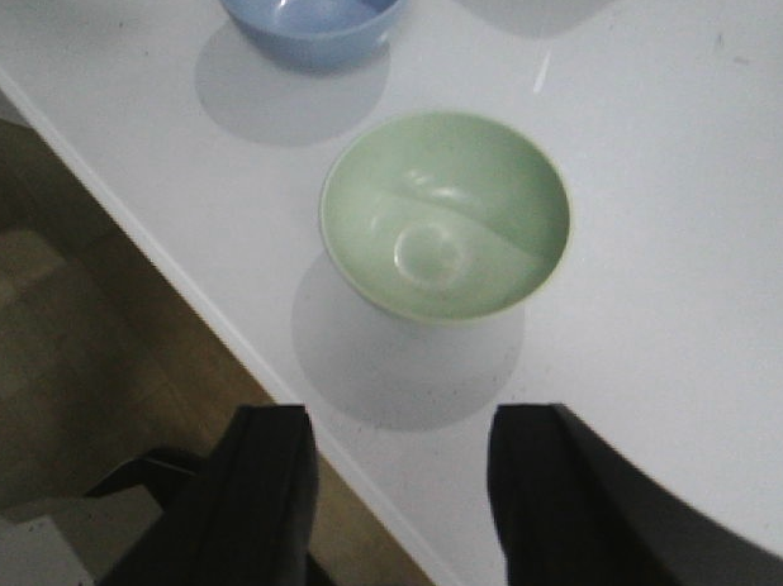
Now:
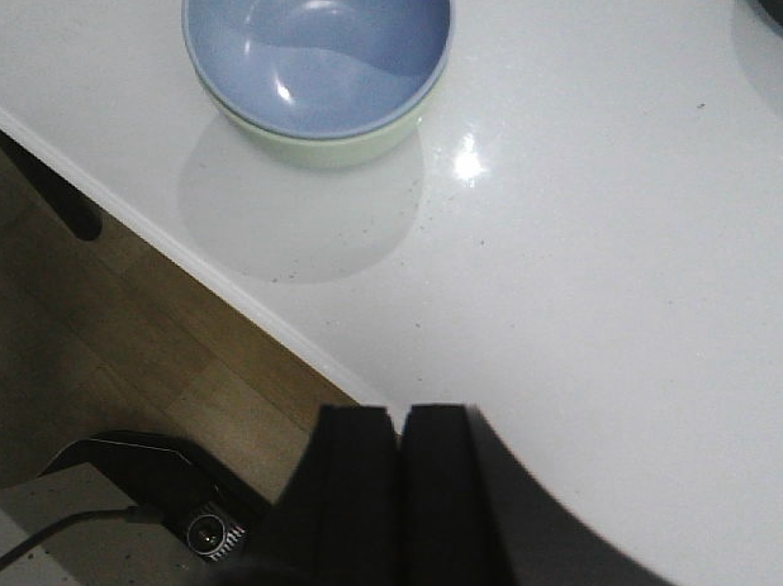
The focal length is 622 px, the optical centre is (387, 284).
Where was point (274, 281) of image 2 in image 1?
[360, 429]
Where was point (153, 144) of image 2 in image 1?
[265, 268]
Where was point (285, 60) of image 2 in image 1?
[402, 206]
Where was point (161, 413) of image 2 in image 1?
[216, 439]
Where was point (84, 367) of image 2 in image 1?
[151, 382]
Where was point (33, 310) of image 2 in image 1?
[114, 319]
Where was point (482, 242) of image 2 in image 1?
hidden
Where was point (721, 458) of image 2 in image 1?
out of view
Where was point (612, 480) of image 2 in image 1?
out of view
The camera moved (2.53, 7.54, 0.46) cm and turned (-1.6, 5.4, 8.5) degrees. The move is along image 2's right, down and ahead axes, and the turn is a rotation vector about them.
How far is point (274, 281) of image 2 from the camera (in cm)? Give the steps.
In image 1: (360, 429)
Lens distortion: small
Corrected for the turn = (360, 429) rotated by (1.6, -5.4, -8.5) degrees = (322, 419)
Shift in y = 419 - 281 = 138 px
Pixels from centre = 419 - 284 = 135 px
Depth = (focal length * move down - pixels from centre * move ahead) / shift = (622 * 7.54 - 135 * 0.46) / 138 = (4689.88 - 62.1) / 138 = 4627.78 / 138 = 33.5 cm
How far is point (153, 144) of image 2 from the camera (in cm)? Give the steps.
In image 1: (265, 268)
Lens distortion: small
Corrected for the turn = (265, 268) rotated by (1.6, -5.4, -8.5) degrees = (201, 273)
Shift in y = 273 - 144 = 129 px
Pixels from centre = 273 - 284 = -11 px
Depth = (focal length * move down - pixels from centre * move ahead) / shift = (622 * 7.54 - (-11) * 0.46) / 129 = (4689.88 - (-5.06)) / 129 = 4694.94 / 129 = 36.4 cm
